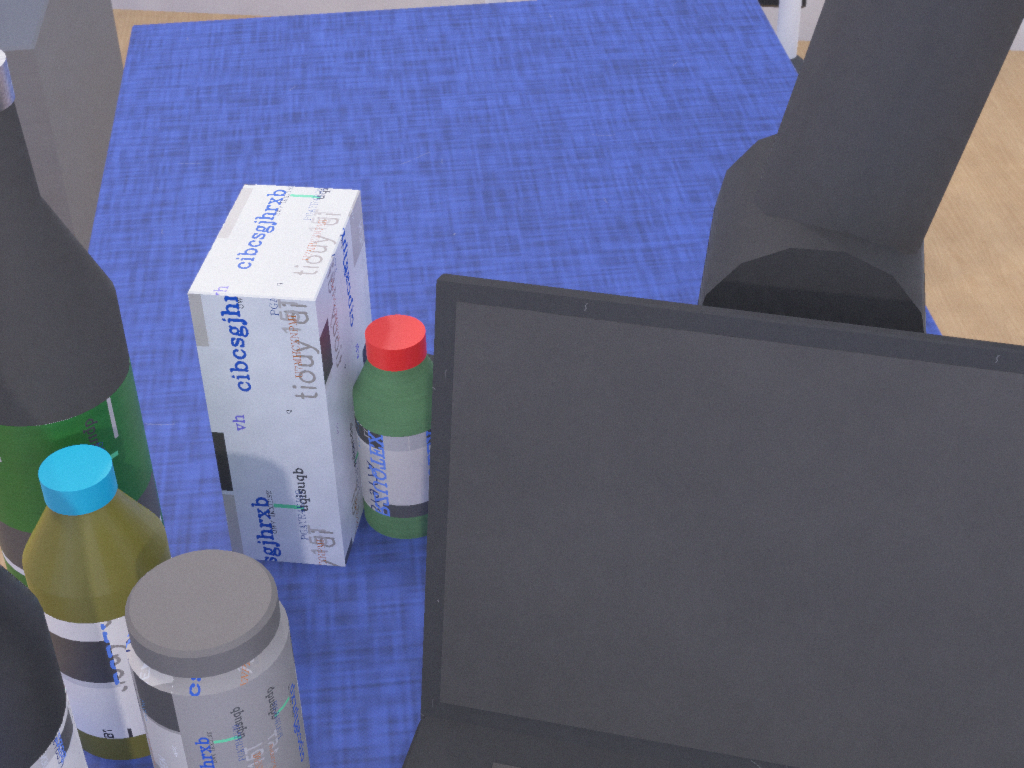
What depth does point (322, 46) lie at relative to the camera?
1.310 m

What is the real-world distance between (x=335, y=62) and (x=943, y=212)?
1.587 meters

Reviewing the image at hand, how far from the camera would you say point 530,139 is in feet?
3.864

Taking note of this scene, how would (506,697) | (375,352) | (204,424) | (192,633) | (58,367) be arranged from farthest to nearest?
(204,424) > (375,352) > (506,697) > (58,367) > (192,633)

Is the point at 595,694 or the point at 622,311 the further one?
the point at 595,694

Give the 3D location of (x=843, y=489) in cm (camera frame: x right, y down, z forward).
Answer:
(13.3, 4.2, 63.8)

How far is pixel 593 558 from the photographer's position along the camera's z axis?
0.676 metres

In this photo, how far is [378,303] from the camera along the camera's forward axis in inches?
39.81

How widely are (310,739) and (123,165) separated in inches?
22.39

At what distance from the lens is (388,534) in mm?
837

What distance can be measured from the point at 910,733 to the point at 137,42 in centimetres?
91.9

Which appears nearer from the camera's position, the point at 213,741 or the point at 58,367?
the point at 213,741

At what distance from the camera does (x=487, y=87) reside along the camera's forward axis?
124.6cm

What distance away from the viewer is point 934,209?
2.243 ft

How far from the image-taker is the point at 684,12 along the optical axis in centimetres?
134.9

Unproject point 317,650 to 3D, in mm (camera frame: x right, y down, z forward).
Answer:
(-95, 130, 775)

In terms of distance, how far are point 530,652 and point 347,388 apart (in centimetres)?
17.6
